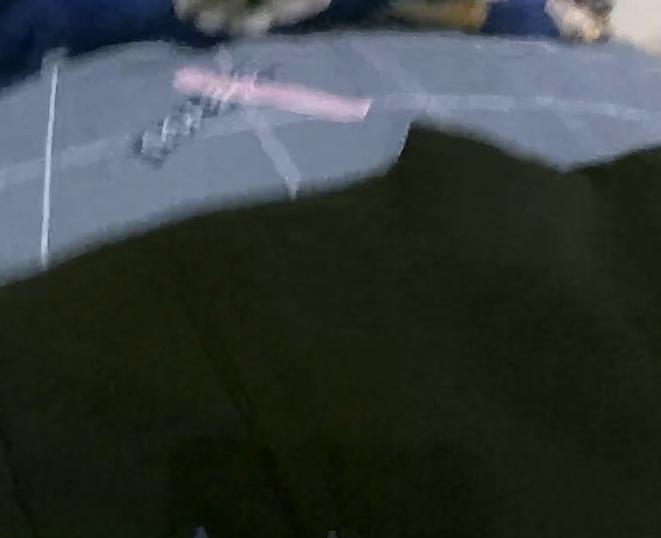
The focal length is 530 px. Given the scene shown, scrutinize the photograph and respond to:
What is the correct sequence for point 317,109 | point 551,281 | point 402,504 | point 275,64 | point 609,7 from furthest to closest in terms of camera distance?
1. point 609,7
2. point 275,64
3. point 317,109
4. point 551,281
5. point 402,504

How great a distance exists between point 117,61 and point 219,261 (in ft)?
0.817

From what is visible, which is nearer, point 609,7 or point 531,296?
point 531,296

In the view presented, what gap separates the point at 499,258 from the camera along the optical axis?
0.210 meters

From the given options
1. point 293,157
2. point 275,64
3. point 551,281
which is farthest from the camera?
point 275,64

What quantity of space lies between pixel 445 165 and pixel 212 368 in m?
0.154

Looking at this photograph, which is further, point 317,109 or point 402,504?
point 317,109

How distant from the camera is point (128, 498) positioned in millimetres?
127

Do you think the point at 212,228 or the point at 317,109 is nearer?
the point at 212,228

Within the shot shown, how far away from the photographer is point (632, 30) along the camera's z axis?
2.710 feet

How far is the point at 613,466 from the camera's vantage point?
0.157 m

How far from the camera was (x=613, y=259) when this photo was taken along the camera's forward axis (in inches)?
8.95

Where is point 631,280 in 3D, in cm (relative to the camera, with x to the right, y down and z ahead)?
(14.0, -0.3, 22.0)

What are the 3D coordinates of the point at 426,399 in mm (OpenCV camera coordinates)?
(31, 40, 162)

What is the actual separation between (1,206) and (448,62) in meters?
0.350

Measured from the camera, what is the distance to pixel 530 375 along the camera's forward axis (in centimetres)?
17.5

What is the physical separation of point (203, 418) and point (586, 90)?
0.465 meters

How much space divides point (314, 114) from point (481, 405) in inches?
8.61

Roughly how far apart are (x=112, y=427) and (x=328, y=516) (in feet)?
0.224

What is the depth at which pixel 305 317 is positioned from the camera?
176 millimetres

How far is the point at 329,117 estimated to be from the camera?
322 mm

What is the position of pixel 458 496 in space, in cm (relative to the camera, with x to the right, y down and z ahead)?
(3.9, 6.4, 14.2)

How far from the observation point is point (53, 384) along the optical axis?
0.482ft
